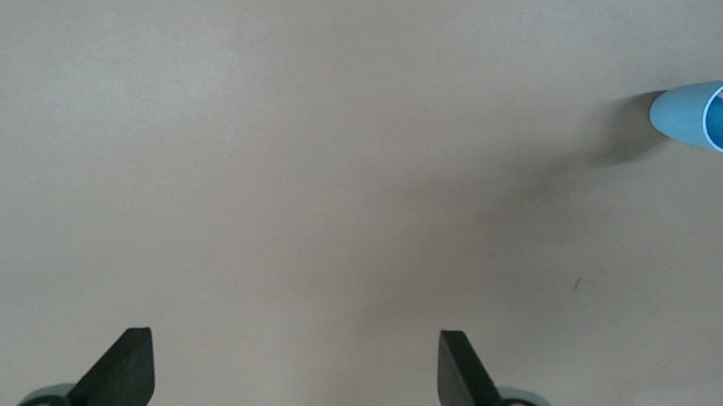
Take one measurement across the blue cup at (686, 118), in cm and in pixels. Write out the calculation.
Physical span ≈ 6.2 cm
Opposite edges: (686, 87), (686, 142)
Apparent span = 142 - 87 = 55 px
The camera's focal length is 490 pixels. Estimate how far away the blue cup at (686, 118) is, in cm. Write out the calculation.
Depth = focal length · physical span / apparent span = 490 · 6.2 / 55 = 55.2 cm
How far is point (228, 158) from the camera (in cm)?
60.8
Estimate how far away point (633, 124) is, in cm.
60.0
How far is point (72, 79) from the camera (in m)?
0.590
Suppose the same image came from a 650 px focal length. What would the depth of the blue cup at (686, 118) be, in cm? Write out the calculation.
Depth = focal length · physical span / apparent span = 650 · 6.2 / 55 = 73.3 cm
